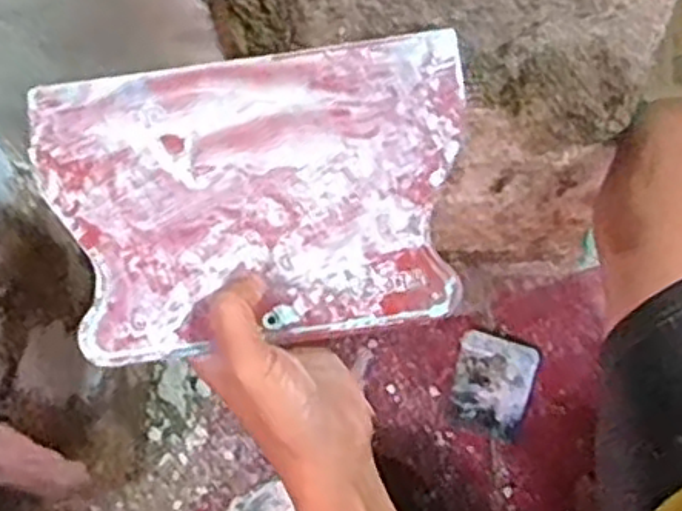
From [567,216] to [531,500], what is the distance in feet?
0.91

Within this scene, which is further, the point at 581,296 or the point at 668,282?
the point at 581,296

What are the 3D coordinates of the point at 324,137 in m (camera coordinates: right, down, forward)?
(-0.008, -0.057, 0.429)

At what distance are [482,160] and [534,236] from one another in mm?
162

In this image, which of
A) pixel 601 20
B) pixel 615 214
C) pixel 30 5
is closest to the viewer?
pixel 30 5

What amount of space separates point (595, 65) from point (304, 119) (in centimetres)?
28.2

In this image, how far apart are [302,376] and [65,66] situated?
0.26 meters

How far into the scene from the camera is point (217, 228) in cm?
42.3

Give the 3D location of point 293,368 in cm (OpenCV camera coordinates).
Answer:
(-2.2, 5.1, 39.4)

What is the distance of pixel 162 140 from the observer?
17.08 inches

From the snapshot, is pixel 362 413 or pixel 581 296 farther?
pixel 581 296

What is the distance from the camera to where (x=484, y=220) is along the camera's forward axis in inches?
32.62

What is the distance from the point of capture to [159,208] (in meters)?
0.43

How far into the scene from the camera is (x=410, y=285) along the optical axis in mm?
409

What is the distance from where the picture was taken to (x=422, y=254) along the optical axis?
41.3 centimetres

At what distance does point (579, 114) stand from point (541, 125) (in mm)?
31

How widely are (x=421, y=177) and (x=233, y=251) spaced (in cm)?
9.7

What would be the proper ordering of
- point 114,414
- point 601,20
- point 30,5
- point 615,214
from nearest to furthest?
point 30,5, point 601,20, point 615,214, point 114,414

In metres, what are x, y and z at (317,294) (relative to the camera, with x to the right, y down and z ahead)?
(-0.011, 0.019, 0.413)

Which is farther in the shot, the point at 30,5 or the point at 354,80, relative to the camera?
the point at 30,5

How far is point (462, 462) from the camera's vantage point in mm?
844

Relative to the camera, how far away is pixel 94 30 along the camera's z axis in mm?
511

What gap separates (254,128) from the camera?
0.43 m
